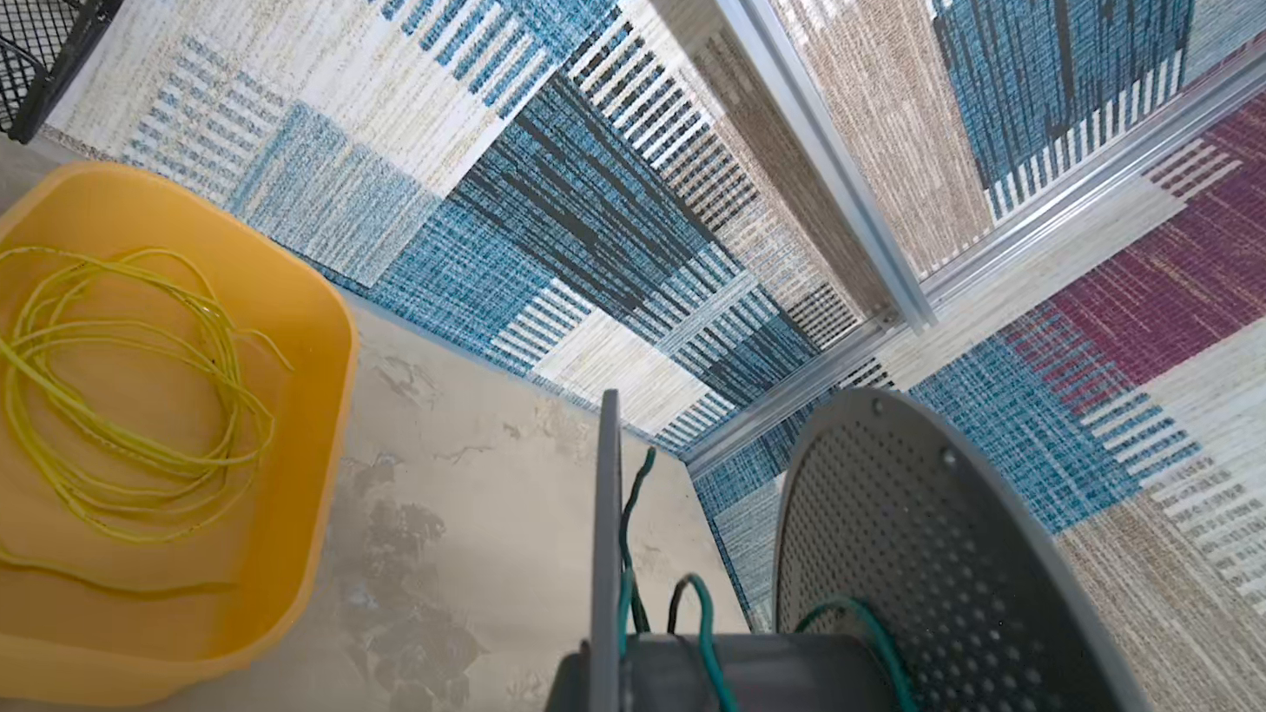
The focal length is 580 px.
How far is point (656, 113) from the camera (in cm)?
51.3
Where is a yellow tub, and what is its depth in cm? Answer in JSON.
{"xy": [311, 413], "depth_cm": 35.2}
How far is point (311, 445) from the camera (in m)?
0.33
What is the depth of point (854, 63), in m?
0.52
